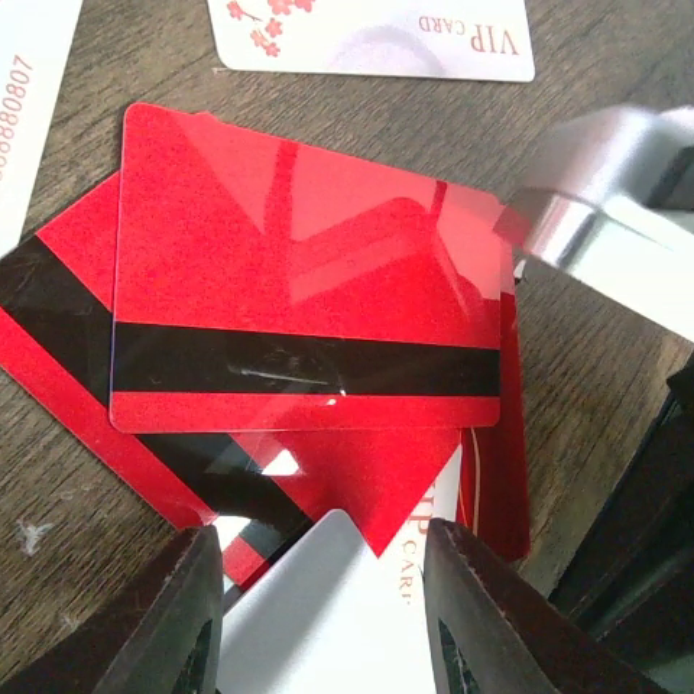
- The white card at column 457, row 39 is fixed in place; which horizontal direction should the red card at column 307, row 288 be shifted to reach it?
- right
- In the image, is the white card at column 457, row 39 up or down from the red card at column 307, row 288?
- up
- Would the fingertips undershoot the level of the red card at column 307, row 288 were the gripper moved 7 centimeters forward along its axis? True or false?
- false
